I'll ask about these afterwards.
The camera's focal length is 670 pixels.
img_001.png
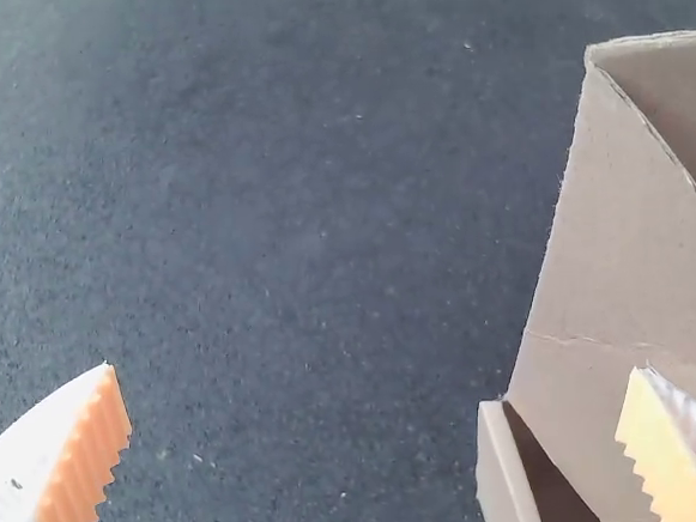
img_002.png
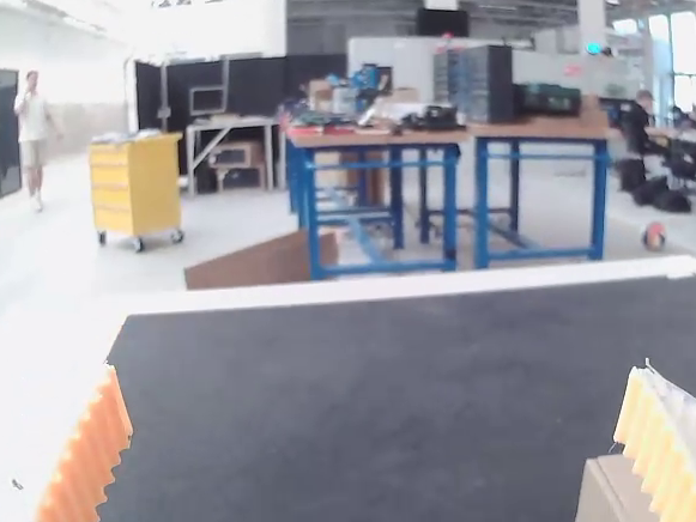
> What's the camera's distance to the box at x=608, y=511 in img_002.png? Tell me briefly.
Looks like 33.2 cm.
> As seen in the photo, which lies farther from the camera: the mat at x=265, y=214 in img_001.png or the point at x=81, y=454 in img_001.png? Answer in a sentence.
The mat at x=265, y=214 in img_001.png is deeper.
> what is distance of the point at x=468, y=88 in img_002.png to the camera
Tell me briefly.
313.8 cm or so.
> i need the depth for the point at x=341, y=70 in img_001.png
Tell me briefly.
Somewhere near 33.6 cm.
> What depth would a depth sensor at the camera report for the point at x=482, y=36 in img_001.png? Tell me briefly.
Looks like 33.9 cm.
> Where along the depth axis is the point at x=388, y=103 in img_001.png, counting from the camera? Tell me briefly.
Close to 32.5 cm.
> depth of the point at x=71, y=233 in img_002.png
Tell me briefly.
Depth: 522.6 cm.
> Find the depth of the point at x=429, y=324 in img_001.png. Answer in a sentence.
It's about 27.7 cm away.
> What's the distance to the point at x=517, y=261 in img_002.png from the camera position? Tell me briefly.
Maybe 339.1 cm.
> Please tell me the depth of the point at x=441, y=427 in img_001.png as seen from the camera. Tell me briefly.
Estimated at 25.9 cm.
